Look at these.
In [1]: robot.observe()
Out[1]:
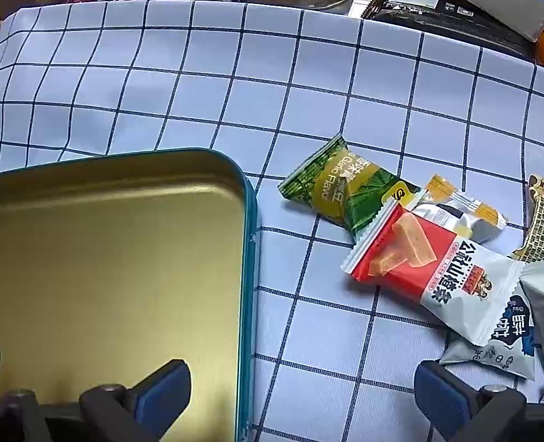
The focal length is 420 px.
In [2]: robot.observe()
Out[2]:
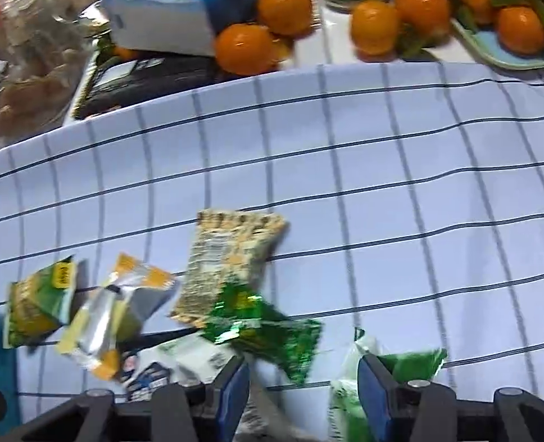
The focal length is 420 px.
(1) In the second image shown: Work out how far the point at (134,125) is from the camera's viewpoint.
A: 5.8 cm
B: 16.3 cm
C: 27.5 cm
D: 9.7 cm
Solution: C
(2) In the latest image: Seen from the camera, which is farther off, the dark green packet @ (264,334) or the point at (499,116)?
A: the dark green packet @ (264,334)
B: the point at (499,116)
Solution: B
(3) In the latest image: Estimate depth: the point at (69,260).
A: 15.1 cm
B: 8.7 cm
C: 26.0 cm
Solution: C
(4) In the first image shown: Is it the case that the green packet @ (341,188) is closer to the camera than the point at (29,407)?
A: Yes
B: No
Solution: B
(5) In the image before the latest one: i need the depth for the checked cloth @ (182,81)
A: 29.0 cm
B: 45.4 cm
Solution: A
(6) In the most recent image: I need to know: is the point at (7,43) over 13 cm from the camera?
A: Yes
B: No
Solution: A
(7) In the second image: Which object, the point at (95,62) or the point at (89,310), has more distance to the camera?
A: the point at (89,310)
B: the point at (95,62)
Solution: B
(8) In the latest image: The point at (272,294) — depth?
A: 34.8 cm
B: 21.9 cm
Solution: B
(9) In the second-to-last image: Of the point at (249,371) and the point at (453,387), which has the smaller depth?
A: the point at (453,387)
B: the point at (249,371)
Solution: A
